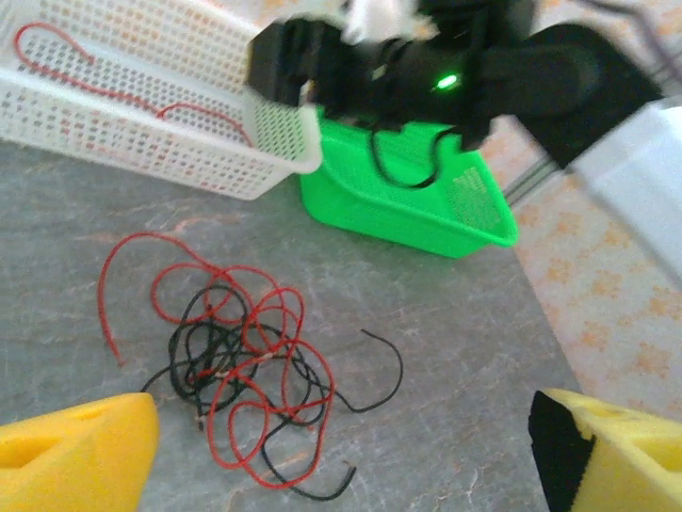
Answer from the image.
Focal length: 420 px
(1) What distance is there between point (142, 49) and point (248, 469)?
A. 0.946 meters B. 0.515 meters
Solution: B.
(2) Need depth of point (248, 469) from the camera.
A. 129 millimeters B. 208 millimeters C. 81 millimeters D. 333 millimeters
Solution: D.
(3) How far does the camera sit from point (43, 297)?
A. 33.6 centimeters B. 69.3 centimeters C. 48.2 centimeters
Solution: A.
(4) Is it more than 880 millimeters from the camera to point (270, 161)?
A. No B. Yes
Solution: A.
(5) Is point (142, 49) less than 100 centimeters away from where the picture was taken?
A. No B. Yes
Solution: B.
